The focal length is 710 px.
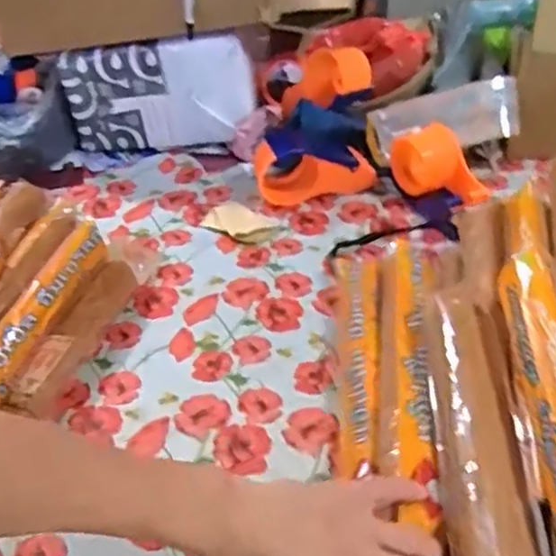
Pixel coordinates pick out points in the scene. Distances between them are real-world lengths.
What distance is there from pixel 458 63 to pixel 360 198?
268 millimetres

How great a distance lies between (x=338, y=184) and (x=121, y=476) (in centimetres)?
58.9

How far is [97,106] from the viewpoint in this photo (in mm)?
980

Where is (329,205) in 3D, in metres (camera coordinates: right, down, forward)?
(0.063, -0.091, 0.910)

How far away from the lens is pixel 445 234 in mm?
837

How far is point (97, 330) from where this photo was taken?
0.687m

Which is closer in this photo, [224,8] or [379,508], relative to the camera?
[379,508]

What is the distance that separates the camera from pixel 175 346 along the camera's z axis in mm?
700

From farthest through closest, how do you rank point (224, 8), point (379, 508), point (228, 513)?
1. point (224, 8)
2. point (379, 508)
3. point (228, 513)

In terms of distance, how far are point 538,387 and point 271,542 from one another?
216 millimetres

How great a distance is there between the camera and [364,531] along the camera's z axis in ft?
1.463

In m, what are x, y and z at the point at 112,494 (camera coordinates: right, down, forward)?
(-0.096, 0.125, 0.405)

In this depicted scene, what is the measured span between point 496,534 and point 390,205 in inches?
19.66

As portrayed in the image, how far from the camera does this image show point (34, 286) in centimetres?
64.3

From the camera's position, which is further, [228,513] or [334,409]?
[334,409]

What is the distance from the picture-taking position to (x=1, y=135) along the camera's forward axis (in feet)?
3.041

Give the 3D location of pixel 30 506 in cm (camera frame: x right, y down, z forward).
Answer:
(-13.7, 12.7, 38.4)

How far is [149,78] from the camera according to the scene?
3.158ft

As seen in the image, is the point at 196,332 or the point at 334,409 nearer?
the point at 334,409

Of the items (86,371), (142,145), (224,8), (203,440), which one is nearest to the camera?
(203,440)

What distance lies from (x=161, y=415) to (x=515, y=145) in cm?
63.4

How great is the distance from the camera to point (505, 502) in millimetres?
492

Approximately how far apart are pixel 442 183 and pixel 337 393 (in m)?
0.370
